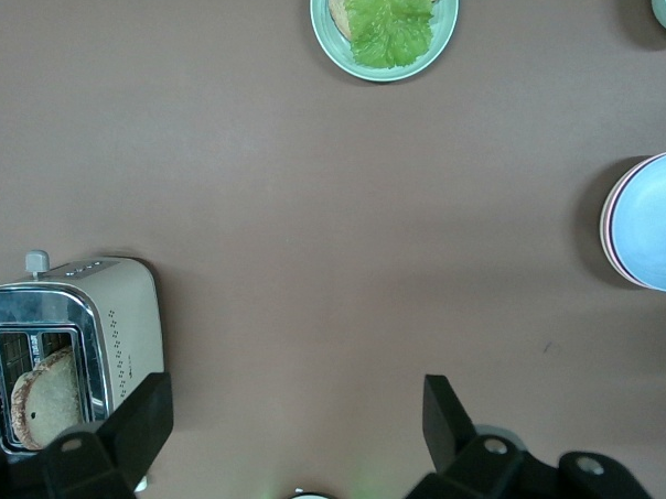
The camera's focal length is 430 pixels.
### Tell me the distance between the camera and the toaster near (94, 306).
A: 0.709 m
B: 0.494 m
B

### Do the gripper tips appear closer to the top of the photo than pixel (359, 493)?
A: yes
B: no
A

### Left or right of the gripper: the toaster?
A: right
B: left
B

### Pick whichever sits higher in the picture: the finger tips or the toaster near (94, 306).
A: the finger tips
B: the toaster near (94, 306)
B

